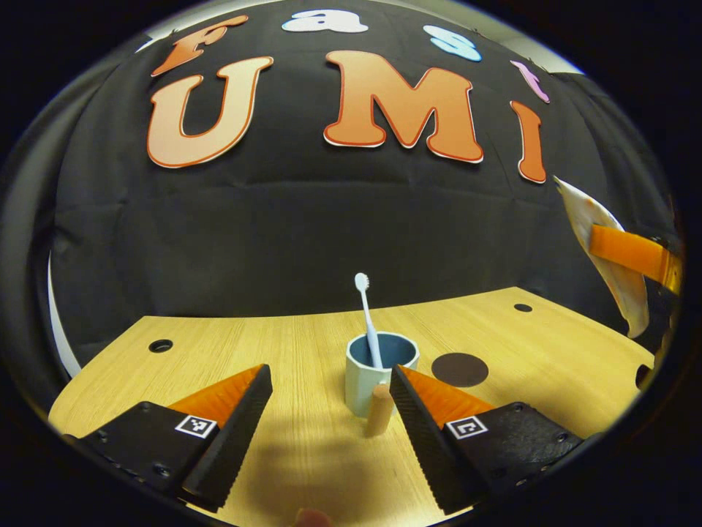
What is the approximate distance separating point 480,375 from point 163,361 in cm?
55.7

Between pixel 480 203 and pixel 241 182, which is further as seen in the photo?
pixel 480 203

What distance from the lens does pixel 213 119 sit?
1.055 feet

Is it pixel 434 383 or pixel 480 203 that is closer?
pixel 434 383

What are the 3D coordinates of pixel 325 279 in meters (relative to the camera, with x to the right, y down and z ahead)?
(-0.055, 0.040, 0.498)

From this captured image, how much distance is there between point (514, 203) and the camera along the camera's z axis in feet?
1.76

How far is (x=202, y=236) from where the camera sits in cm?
40.6

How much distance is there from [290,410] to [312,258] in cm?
32.9

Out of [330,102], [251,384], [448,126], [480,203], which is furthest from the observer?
[480,203]

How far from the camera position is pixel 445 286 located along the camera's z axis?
0.58 meters

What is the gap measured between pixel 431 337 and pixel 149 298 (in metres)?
0.67

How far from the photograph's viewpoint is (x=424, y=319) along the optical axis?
502 mm

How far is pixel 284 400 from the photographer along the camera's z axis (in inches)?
10.27

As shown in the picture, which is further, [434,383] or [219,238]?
[219,238]

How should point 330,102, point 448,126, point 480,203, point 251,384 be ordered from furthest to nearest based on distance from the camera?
point 480,203 → point 448,126 → point 330,102 → point 251,384

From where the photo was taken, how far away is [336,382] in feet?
1.01

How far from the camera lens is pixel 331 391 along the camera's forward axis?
0.28 m

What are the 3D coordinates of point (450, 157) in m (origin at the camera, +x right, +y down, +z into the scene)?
(0.235, -0.275, 0.451)

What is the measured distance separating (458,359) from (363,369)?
0.24m

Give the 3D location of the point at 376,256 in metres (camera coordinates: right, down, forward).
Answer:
(0.057, -0.017, 0.504)

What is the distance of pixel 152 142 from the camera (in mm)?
297

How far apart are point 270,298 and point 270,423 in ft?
1.04

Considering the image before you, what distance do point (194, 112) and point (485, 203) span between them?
2.387ft
